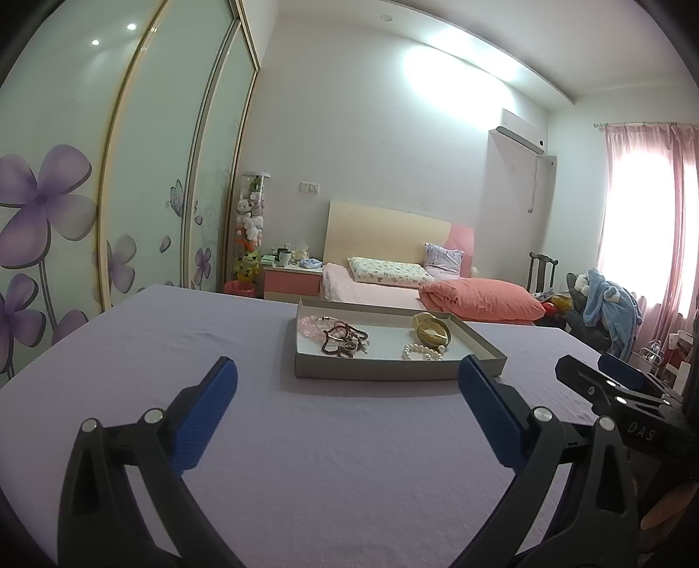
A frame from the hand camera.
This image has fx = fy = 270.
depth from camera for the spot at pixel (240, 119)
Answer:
About 184.7 cm.
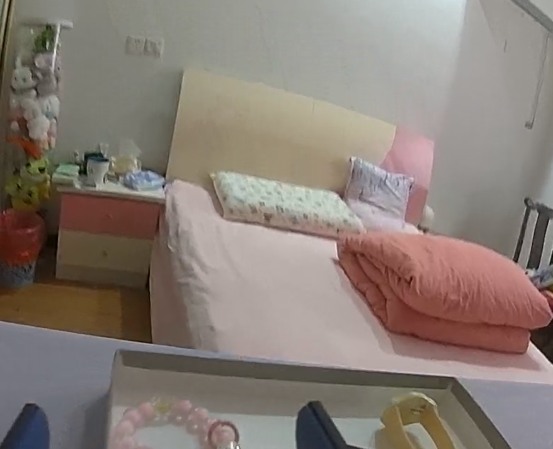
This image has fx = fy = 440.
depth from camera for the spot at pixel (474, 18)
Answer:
About 237.5 cm.
